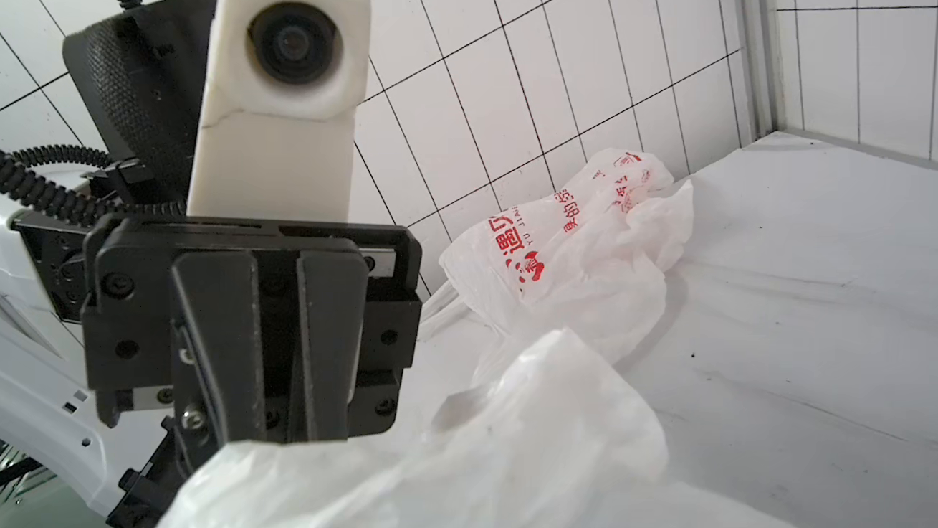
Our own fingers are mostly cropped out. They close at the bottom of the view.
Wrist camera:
up-down alignment to the bag at (x=326, y=511), tool frame: up 0.02 meters
the bag at (x=326, y=511) left or right of hand: left
